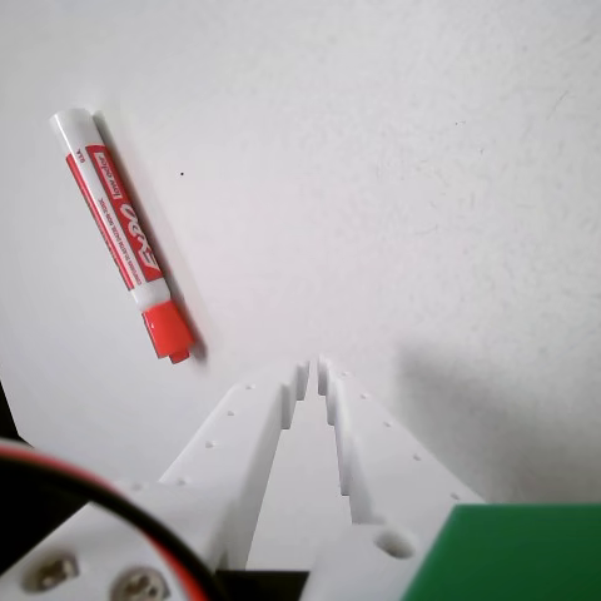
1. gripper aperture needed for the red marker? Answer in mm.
16mm.
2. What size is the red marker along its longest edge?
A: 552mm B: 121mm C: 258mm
B
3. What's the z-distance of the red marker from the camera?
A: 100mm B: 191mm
B
